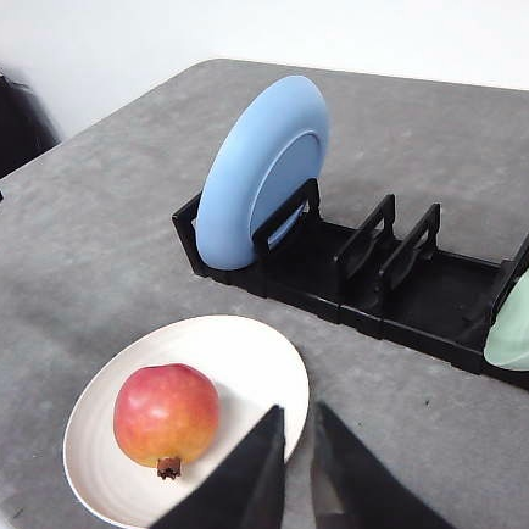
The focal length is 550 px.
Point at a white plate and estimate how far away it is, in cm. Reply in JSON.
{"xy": [252, 365], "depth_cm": 48.3}
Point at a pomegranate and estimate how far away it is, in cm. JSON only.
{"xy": [166, 413], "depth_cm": 39.7}
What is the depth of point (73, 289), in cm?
62.8
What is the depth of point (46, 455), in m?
0.465
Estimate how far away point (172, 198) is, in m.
0.736
